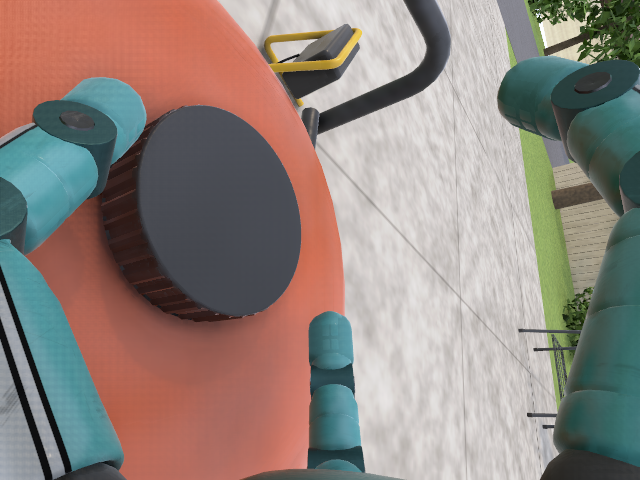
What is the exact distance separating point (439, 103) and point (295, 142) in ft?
8.154

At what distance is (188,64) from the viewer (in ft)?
0.637

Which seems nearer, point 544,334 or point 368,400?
point 368,400

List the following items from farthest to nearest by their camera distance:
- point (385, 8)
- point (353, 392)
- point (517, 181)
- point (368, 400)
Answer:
point (517, 181) → point (385, 8) → point (368, 400) → point (353, 392)

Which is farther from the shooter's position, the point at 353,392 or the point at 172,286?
the point at 353,392

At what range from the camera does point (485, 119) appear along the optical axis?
12.006 feet

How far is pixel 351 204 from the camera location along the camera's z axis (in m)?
1.371

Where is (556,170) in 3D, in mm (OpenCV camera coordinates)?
(5180, -1522, 9161)

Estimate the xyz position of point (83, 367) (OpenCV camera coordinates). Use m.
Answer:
(-0.035, 0.019, 0.061)

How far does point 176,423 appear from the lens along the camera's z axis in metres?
0.155

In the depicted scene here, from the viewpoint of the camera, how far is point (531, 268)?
4185 mm

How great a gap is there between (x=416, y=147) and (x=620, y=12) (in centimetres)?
1985.9

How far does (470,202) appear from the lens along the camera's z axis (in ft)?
8.754

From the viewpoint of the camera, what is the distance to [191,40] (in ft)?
0.656

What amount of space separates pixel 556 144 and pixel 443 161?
40.355 ft

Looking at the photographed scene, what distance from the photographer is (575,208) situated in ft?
28.025

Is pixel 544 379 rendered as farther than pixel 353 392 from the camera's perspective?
Yes

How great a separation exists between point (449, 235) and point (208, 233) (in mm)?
2146

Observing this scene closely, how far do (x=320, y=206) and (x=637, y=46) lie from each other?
2051.1 cm

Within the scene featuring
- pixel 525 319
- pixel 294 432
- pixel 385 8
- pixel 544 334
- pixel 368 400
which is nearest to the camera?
pixel 294 432

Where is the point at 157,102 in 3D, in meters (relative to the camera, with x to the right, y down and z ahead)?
(-0.068, -0.057, 0.174)

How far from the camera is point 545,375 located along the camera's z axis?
369.2 cm

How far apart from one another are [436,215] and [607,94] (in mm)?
2044
